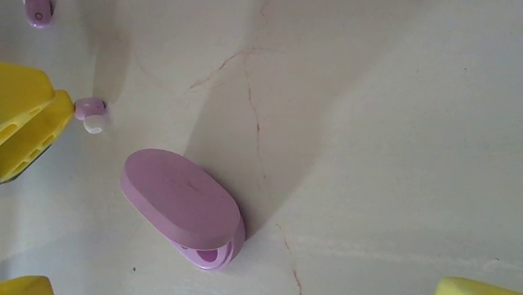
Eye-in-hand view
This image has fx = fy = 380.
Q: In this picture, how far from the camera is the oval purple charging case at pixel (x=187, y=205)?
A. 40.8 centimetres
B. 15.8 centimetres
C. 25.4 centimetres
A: B. 15.8 centimetres
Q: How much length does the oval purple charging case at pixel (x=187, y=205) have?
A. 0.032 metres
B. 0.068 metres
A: B. 0.068 metres
